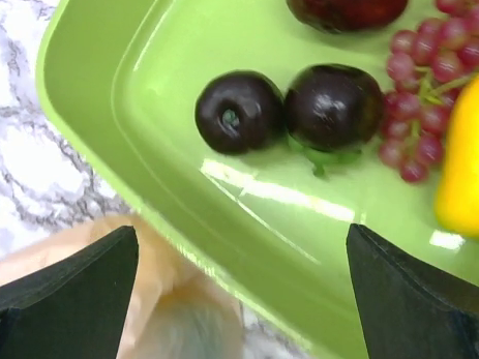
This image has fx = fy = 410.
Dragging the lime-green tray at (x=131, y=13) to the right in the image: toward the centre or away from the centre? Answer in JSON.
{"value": "toward the centre"}
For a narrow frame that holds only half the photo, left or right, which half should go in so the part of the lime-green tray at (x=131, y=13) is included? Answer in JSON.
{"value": "left"}
